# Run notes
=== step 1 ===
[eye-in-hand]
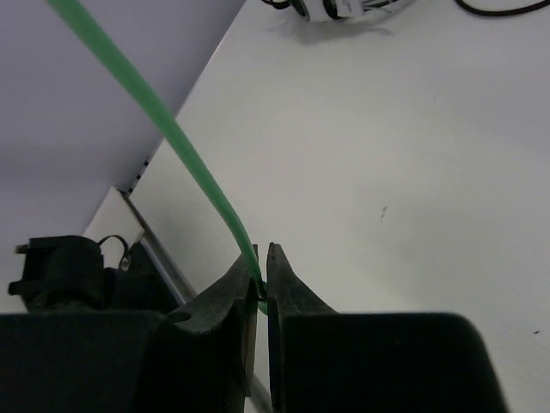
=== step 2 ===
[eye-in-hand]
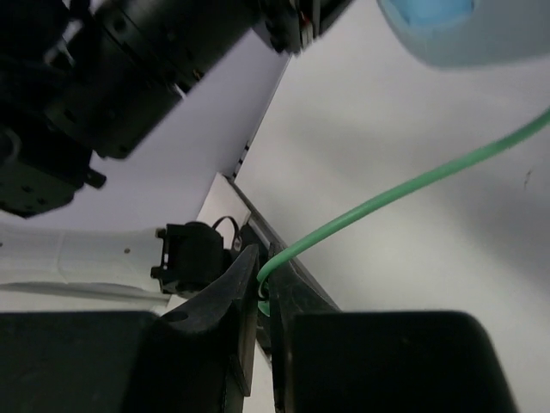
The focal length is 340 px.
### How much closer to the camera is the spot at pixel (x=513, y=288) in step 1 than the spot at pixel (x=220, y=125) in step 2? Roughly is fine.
43 cm

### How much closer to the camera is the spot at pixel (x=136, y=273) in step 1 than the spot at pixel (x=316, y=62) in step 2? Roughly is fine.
7 cm

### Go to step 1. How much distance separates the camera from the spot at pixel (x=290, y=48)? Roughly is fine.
~44 cm

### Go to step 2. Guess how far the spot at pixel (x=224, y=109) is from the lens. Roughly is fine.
~63 cm

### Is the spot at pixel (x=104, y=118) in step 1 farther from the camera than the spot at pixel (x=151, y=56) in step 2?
yep

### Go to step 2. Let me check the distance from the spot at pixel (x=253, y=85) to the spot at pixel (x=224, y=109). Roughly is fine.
~7 cm

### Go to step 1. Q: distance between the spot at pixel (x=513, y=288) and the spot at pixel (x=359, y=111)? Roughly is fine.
~20 cm

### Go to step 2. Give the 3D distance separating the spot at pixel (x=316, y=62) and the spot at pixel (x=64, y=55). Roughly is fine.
~41 cm

